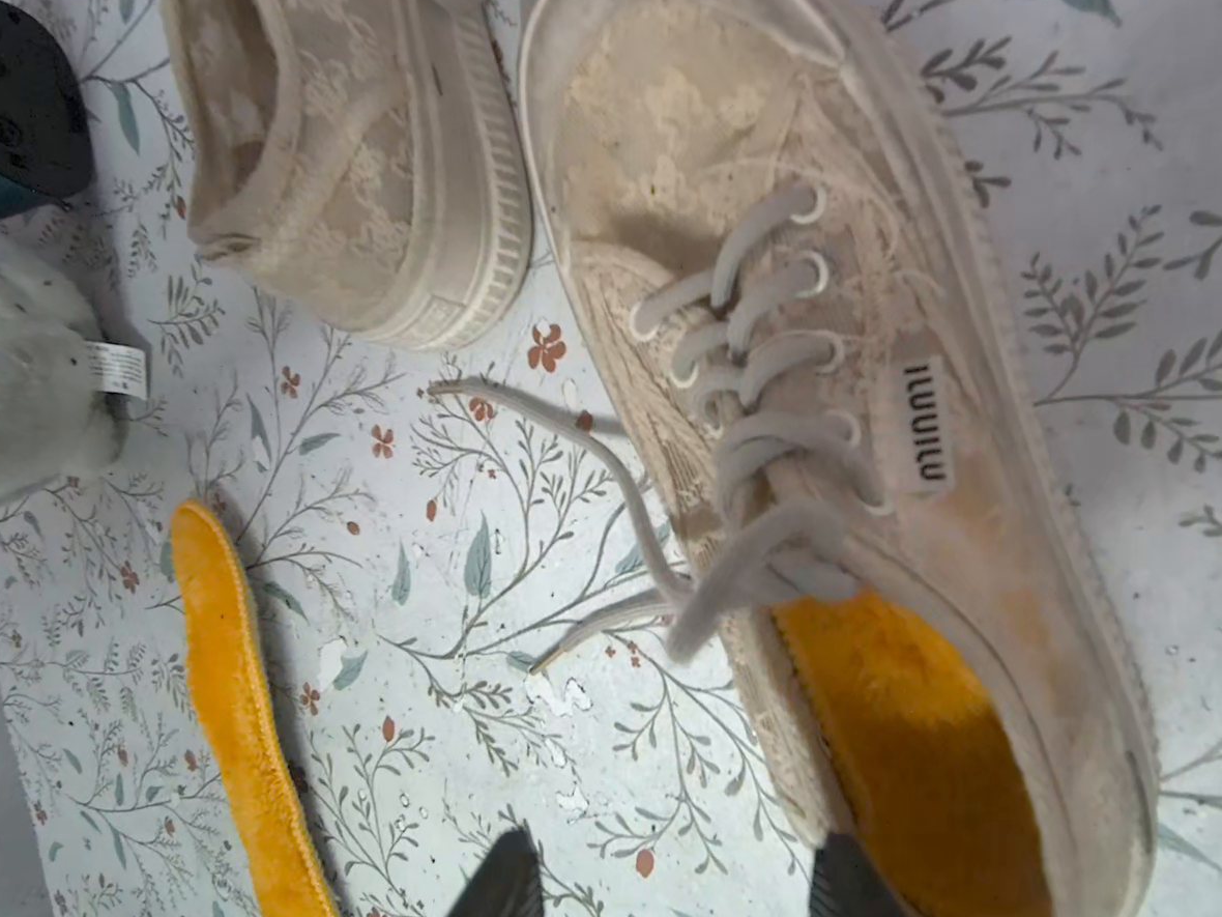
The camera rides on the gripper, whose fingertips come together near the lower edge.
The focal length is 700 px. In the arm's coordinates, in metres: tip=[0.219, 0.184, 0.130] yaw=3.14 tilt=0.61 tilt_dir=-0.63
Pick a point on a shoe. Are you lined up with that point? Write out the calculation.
Shoe: pixel (783, 276)
Spot straight below the gripper: (806, 726)
Offset right in the picture ≈ -0.010 m
Offset up in the picture ≈ 0.083 m
Picture right, in the arm's axes = (cos(yaw), sin(yaw)) = (cos(3.14), sin(3.14)) = (-1.000, 0.002)
Picture up, in the arm's axes = (-sin(yaw), cos(yaw)) = (-0.002, -1.000)
Move = offset right * picture right + offset up * picture up = -0.010 * (-1.000, 0.002) + 0.083 * (-0.002, -1.000) = (0.010, -0.083) m
New position = tip + move = (0.219, 0.184) + (0.010, -0.083) = (0.229, 0.101) m
Length of the move = sqrt(0.010^2 + (-0.083)^2) = 0.084 m
Lined up (within 0.02 m)? 0.084 >= 0.02, so no
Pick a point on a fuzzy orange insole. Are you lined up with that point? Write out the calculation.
Fuzzy orange insole: pixel (224, 656)
Spot straight below the gripper: (806, 726)
Offset right in the picture ≈ -0.311 m
Offset up in the picture ≈ -0.058 m, after correcting for the viewing angle (in raw pixels, the point is above the landing spot)
Picture right, in the arm's axes = (cos(yaw), sin(yaw)) = (cos(3.14), sin(3.14)) = (-1.000, 0.002)
Picture up, in the arm's axes = (-sin(yaw), cos(yaw)) = (-0.002, -1.000)
Move = offset right * picture right + offset up * picture up = -0.311 * (-1.000, 0.002) + (-0.058) * (-0.002, -1.000) = (0.311, 0.057) m
New position = tip + move = (0.219, 0.184) + (0.311, 0.057) = (0.530, 0.241) m
Length of the move = sqrt(0.311^2 + 0.057^2) = 0.316 m
Lined up (within 0.02 m)? 0.316 >= 0.02, so no
